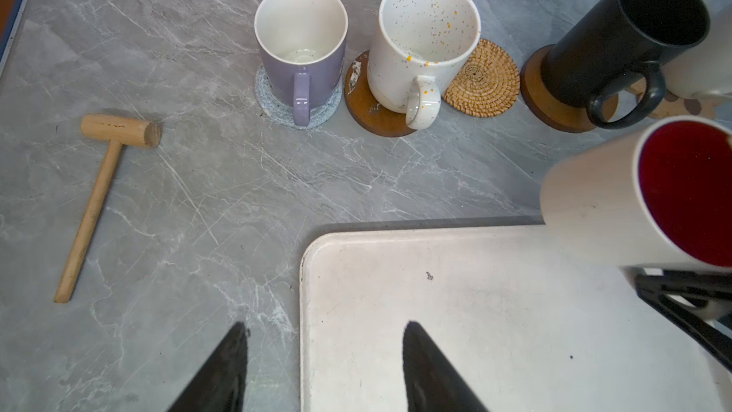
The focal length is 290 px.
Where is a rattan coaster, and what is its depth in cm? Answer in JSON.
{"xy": [484, 78], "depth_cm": 35.8}
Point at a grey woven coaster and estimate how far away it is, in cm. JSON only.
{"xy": [275, 109], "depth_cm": 33.9}
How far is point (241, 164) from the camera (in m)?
0.326
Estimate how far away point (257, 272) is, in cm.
29.2
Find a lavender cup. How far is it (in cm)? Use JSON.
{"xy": [300, 46], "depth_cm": 34.7}
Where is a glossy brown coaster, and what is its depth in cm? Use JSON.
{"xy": [366, 112], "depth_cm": 33.5}
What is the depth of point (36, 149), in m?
0.328
